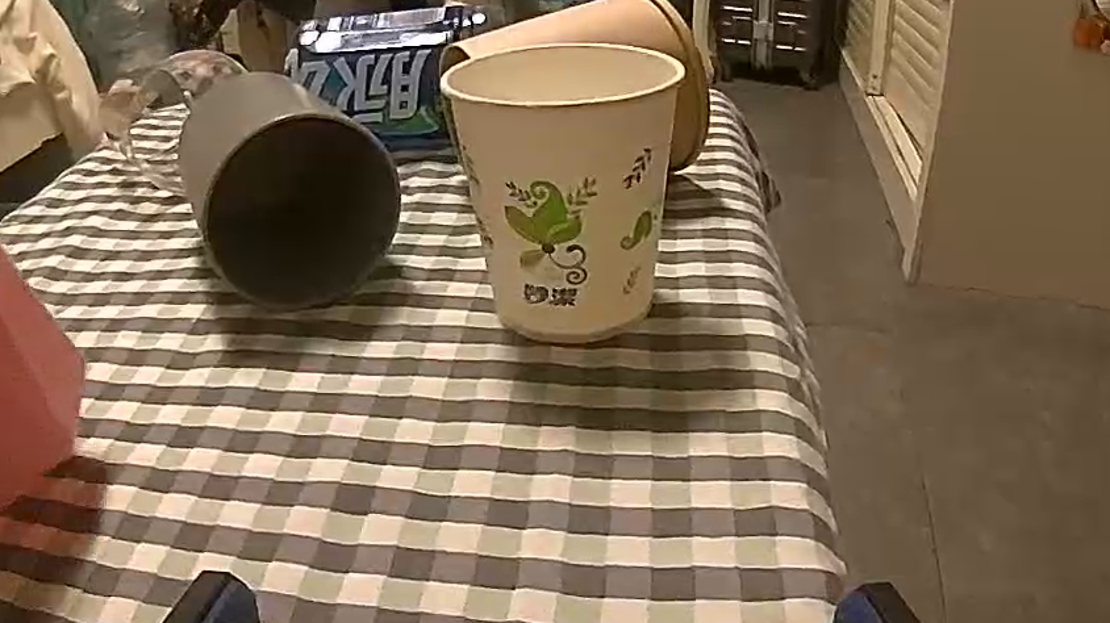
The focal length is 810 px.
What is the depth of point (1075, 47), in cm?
96.9
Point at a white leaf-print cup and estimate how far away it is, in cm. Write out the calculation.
Pixel: (570, 192)
Endpoints: (470, 193), (664, 193)
Apparent size = 664 − 470 = 194 px
Actual size ≈ 5.7 cm
Depth = focal length × actual size / apparent size = 810 × 5.7 / 194 = 23.8 cm
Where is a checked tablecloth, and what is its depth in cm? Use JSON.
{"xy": [497, 534], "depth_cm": 19.3}
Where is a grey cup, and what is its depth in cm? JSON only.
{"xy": [293, 199], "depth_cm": 31.1}
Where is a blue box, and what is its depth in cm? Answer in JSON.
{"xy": [379, 80], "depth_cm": 37.3}
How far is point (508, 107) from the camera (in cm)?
20.7
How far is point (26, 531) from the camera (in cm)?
19.4
